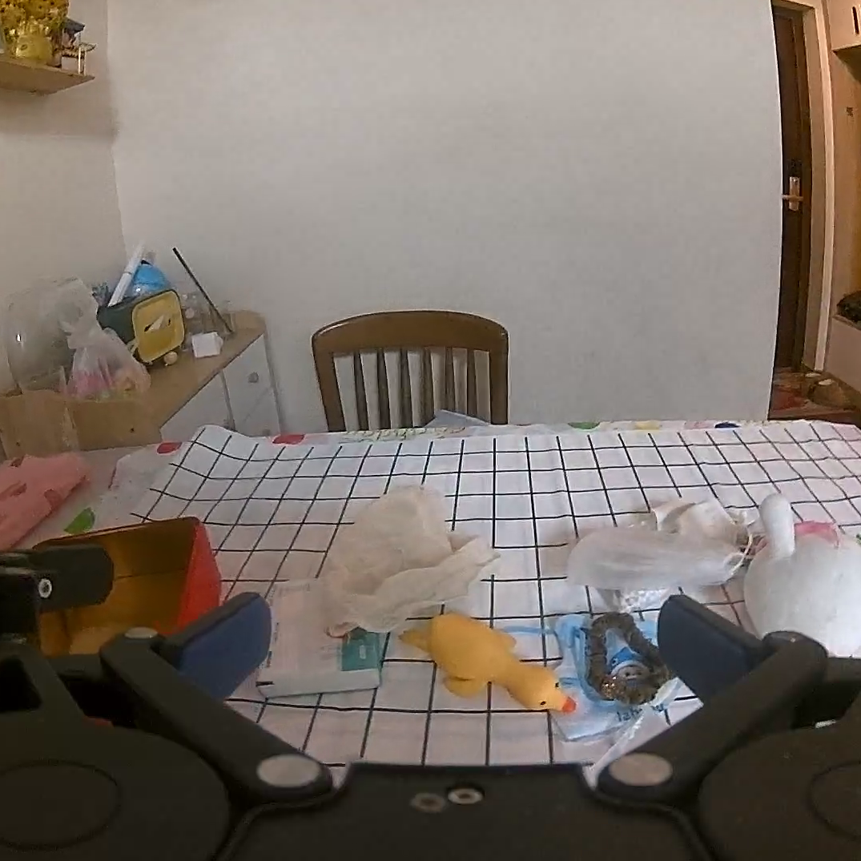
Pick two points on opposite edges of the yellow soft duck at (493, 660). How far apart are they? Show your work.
Real size ≈ 4.6 cm
Edges: (478, 695), (505, 633)
Size in the image = √((505 − 478)² + (695 − 633)²) = 68 px
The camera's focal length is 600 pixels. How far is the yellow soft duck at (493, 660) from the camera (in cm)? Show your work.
Distance = focal length × real size ÷ size in the image = 600 × 4.6 ÷ 68 = 40.6 cm
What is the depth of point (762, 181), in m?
1.231
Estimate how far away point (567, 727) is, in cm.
34.6
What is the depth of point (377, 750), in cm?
34.0
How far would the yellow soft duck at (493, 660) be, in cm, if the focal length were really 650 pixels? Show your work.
Distance = focal length × real size ÷ size in the image = 650 × 4.6 ÷ 68 = 44.0 cm
